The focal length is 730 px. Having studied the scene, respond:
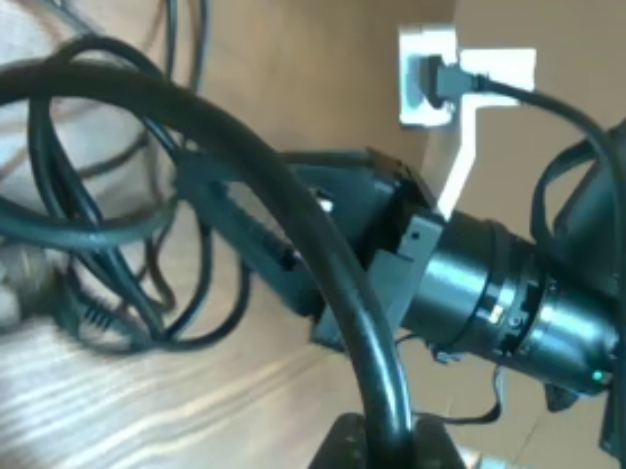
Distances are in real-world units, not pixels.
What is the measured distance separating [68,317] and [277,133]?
9.58 inches

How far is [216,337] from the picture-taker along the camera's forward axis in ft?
1.984

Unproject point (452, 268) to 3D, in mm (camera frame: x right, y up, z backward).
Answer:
(56, -13, -289)

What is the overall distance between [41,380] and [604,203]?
328 mm

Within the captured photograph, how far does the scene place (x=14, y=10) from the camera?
0.354 meters

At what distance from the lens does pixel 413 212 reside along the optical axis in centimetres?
26.8

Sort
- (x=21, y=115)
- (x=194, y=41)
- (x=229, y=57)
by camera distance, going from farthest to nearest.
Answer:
(x=229, y=57) → (x=194, y=41) → (x=21, y=115)

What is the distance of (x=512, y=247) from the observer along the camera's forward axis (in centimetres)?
29.8

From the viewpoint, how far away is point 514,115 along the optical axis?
95.9 centimetres

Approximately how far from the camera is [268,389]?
28.67 inches

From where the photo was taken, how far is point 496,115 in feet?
3.179

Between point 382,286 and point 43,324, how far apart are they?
0.237m

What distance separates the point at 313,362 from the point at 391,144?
274mm

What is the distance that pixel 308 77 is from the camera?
64.1 centimetres

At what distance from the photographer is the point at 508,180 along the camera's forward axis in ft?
3.167

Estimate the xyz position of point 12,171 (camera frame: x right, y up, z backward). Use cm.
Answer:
(-14.9, 3.2, -38.0)

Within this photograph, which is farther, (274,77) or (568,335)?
(274,77)

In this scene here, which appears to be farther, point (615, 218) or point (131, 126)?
point (131, 126)

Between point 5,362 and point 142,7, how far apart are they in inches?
8.29

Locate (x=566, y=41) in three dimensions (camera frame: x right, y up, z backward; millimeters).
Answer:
(338, 257, -924)

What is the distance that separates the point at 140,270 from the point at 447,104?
0.282 metres

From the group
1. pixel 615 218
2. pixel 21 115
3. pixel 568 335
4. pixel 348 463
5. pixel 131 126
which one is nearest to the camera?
pixel 348 463
